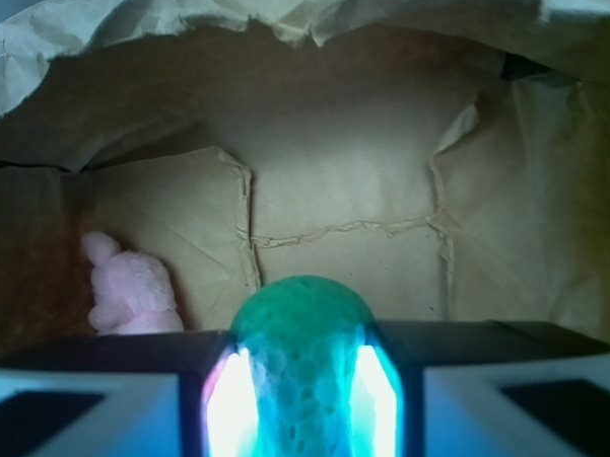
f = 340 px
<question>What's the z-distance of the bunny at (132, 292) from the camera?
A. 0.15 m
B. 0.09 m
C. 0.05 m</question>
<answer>A. 0.15 m</answer>
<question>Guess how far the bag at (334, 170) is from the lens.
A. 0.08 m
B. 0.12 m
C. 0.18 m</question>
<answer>C. 0.18 m</answer>
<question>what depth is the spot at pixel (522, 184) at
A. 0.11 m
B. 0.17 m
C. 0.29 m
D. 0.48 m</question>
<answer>B. 0.17 m</answer>
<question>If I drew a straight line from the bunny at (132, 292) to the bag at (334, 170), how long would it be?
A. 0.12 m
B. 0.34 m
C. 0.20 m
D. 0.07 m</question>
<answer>A. 0.12 m</answer>
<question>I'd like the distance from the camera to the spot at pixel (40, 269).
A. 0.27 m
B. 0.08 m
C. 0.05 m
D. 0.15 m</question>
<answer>D. 0.15 m</answer>
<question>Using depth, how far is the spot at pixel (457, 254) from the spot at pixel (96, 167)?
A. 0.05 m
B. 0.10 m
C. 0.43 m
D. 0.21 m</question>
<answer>D. 0.21 m</answer>
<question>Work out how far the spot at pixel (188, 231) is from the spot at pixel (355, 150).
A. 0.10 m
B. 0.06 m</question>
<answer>A. 0.10 m</answer>
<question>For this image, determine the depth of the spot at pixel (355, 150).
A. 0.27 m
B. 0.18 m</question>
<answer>B. 0.18 m</answer>
